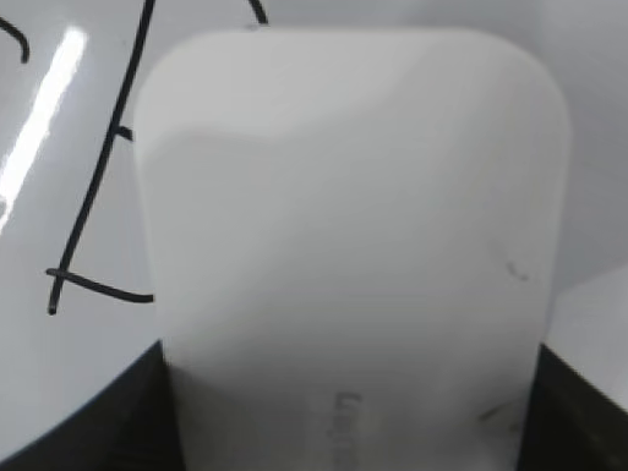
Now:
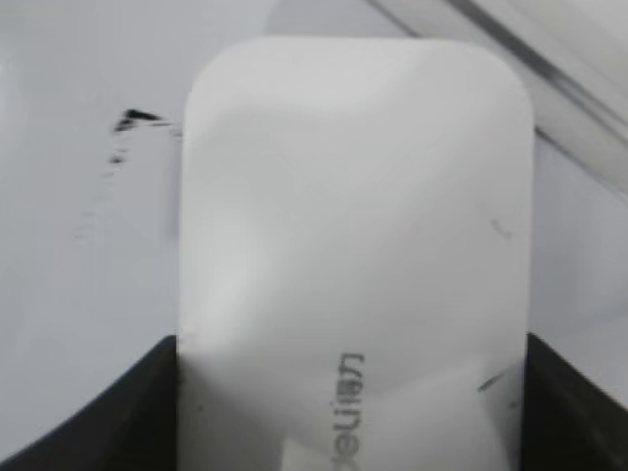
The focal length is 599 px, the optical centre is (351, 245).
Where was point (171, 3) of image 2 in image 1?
out of view
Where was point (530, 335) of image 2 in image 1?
on the gripper
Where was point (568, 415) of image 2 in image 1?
on the gripper
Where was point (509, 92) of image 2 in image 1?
moved
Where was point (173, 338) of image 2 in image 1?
on the gripper
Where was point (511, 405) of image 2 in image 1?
on the gripper
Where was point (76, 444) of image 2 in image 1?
on the gripper
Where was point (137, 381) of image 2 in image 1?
on the gripper
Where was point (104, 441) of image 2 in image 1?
on the gripper
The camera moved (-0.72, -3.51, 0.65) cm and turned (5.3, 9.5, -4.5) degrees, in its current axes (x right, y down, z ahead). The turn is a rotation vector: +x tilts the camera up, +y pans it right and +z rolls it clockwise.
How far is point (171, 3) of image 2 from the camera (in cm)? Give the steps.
Match in image 1: out of view, so can't triangulate
Estimated depth ≈ 13.8 cm
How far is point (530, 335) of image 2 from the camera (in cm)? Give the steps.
Match in image 1: it moves with the camera, so can't triangulate
Estimated depth ≈ 11.3 cm
